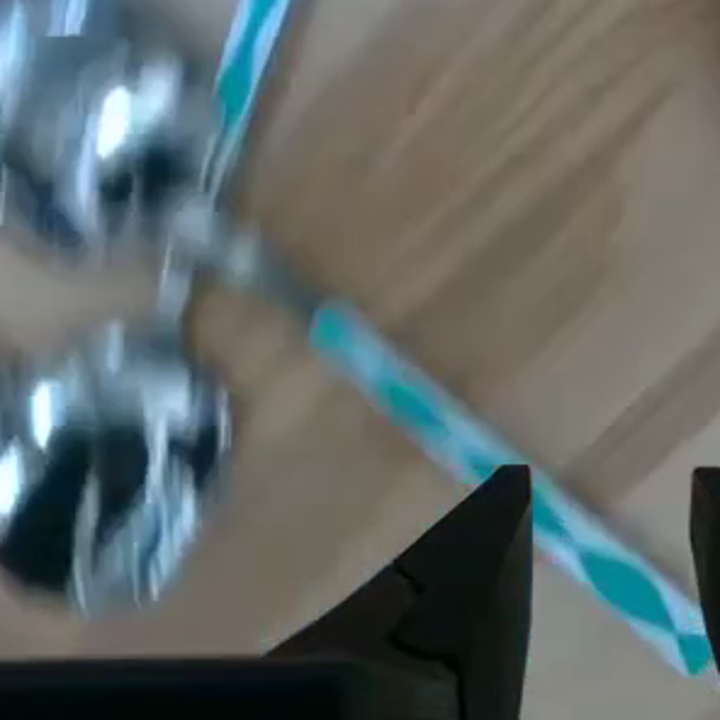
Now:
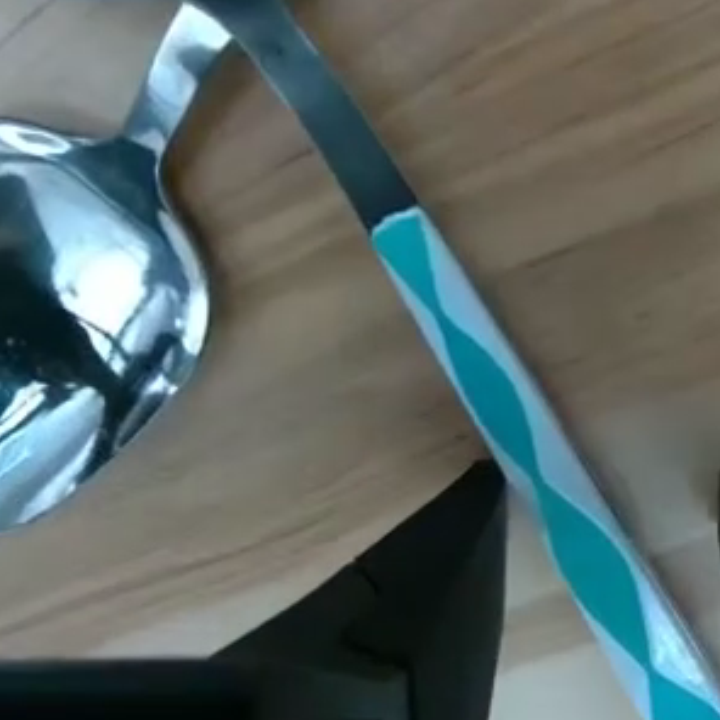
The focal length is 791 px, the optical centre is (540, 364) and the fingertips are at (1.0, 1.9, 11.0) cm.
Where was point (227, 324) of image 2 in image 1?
[244, 425]
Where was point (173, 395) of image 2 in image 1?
[228, 475]
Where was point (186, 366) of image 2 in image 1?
[226, 457]
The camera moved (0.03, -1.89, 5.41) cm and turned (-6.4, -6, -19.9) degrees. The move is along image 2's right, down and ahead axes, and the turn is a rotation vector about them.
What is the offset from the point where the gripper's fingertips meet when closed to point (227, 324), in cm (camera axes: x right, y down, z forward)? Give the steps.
In image 1: (244, 425)
Lens distortion: small
Corrected for the turn = (244, 425) rotated by (6.4, 6, 19.9) degrees = (345, 250)
Disparity in x = 345 - 227 = 118 px
Pixels from centre = 345 - 540 = -195 px
Depth = (focal length * move right - pixels from centre * move ahead) / disparity = (791 * 0.03 - (-195) * 5.41) / 118 = (23.73 - (-1054.95)) / 118 = 1078.68 / 118 = 9.1 cm
Right of the camera = (x - centre x) * depth / focal length = (227 - 540) * 9.1 / 791 = -3.6 cm
Down from the camera = (y - centre y) * depth / focal length = (324 - 364) * 9.1 / 791 = -0.5 cm
Offset = (right, down, depth) - fingertips = (-3.6, -0.5, 9.1) - (1.0, 1.9, 11.0) = (-4.6, -2.4, -1.9) cm
Would closing now pinch that exact spot? no
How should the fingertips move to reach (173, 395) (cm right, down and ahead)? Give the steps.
In image 1: (228, 475)
Lens distortion: small
Corrected for the turn = (228, 475) rotated by (6.4, 6, 19.9) degrees = (316, 291)
Disparity in x = 316 - 173 = 143 px
Pixels from centre = 316 - 540 = -224 px
Depth = (focal length * move right - pixels from centre * move ahead) / disparity = (791 * 0.03 - (-224) * 5.41) / 143 = (23.73 - (-1211.84)) / 143 = 1235.57 / 143 = 8.6 cm
Right of the camera = (x - centre x) * depth / focal length = (173 - 540) * 8.6 / 791 = -4.0 cm
Down from the camera = (y - centre y) * depth / focal length = (395 - 364) * 8.6 / 791 = 0.3 cm
Offset = (right, down, depth) - fingertips = (-4.0, 0.3, 8.6) - (1.0, 1.9, 11.0) = (-5.0, -1.6, -2.4) cm
Would closing now pinch that exact spot? no
